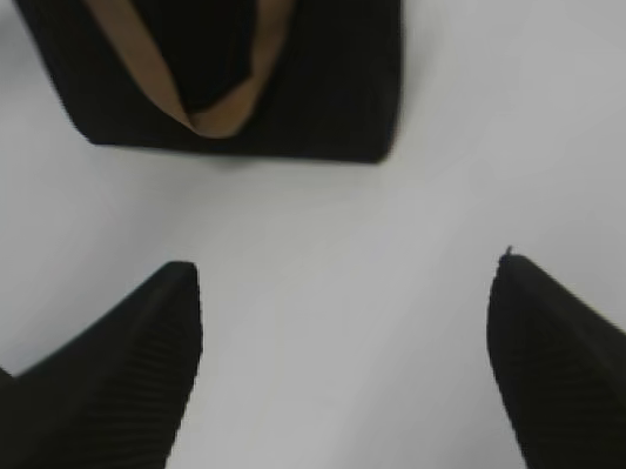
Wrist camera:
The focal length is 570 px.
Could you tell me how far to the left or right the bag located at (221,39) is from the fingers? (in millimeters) Around 73 millimeters left.
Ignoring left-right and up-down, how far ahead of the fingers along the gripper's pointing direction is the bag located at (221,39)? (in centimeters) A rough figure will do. Something like 27 centimeters.
